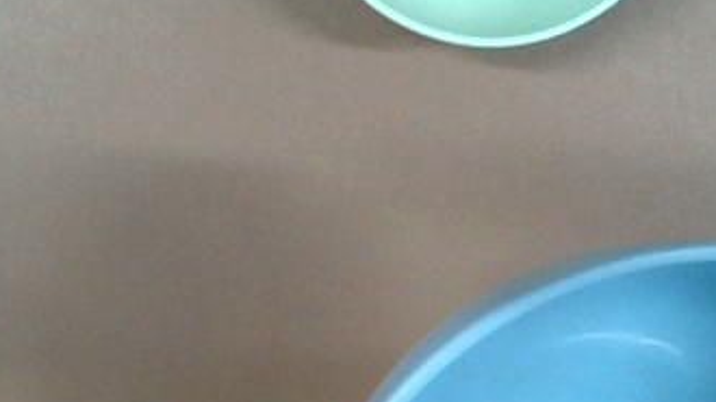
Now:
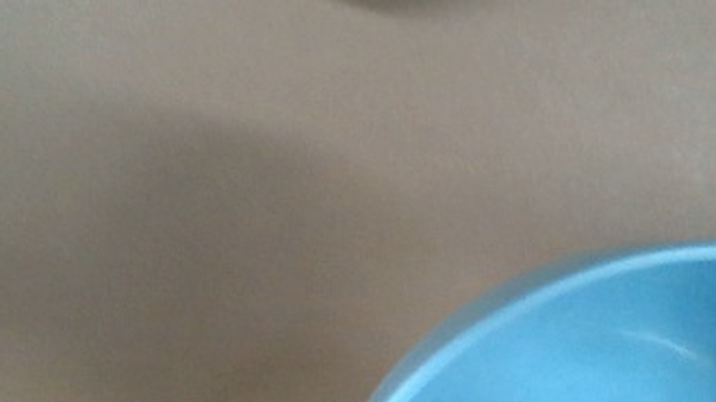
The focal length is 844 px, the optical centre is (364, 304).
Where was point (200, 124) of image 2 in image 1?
[361, 198]
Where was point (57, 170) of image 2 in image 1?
[226, 259]
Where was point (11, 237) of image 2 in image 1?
[188, 328]
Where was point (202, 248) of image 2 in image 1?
[372, 316]
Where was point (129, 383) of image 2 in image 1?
out of view
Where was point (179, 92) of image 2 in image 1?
[337, 169]
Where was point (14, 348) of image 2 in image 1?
out of view
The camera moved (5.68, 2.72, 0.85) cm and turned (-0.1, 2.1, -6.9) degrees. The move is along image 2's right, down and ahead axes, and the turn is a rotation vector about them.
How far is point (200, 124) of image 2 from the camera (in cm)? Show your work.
Same point in image 1: (361, 198)
Lens distortion: small
Corrected for the turn = (361, 198) rotated by (0.1, -2.1, 6.9) degrees = (343, 195)
Disparity in x = 343 − 200 = 143 px
Pixels from centre = 343 − 364 = -21 px
Depth = (focal length × move right − pixels from centre × move ahead) ÷ disparity = (844 × 5.68 − (-21) × 0.85) ÷ 143 = (4793.92 − (-17.85)) ÷ 143 = 4811.77 ÷ 143 = 33.6 cm
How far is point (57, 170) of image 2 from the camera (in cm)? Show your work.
Same point in image 1: (226, 259)
Lens distortion: small
Corrected for the turn = (226, 259) rotated by (0.1, -2.1, 6.9) degrees = (201, 239)
Disparity in x = 201 − 57 = 144 px
Pixels from centre = 201 − 364 = -163 px
Depth = (focal length × move right − pixels from centre × move ahead) ÷ disparity = (844 × 5.68 − (-163) × 0.85) ÷ 144 = (4793.92 − (-138.55)) ÷ 144 = 4932.47 ÷ 144 = 34.3 cm
